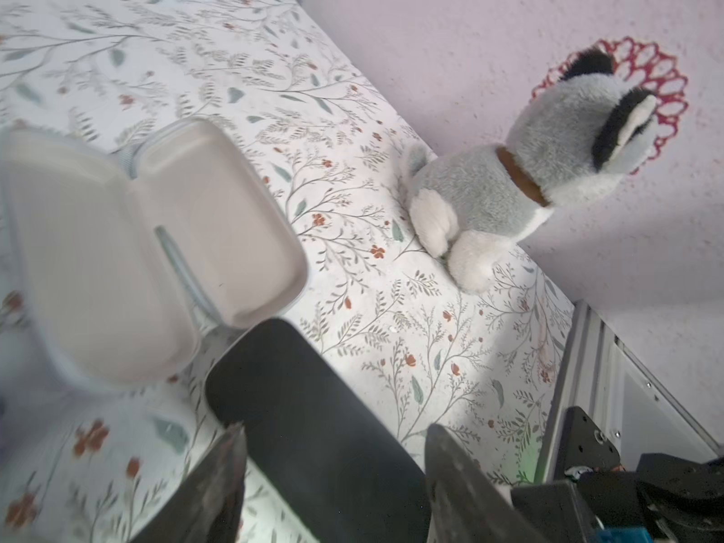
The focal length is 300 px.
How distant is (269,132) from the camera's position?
1.132 ft

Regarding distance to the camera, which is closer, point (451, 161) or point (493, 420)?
point (493, 420)

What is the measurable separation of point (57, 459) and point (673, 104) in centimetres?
63.4

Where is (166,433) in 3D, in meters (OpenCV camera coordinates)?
(-0.120, 0.093, 0.179)

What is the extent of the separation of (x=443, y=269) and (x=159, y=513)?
1.202 ft

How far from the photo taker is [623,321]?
0.518m

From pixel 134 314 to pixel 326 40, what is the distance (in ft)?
1.810

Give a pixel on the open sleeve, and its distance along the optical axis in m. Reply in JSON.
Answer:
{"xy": [84, 264], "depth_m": 0.177}

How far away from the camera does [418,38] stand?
498 mm

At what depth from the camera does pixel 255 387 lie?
0.692 feet

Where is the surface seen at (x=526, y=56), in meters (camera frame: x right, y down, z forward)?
(0.226, -0.280, 0.434)

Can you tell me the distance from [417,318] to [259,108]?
29.7 centimetres

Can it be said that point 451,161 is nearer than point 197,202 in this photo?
No

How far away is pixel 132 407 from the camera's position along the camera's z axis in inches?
6.96

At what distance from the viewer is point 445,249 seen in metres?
0.382

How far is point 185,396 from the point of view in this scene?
191 millimetres

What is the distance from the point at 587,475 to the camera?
31.1 cm

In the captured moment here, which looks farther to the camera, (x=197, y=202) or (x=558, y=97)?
(x=558, y=97)
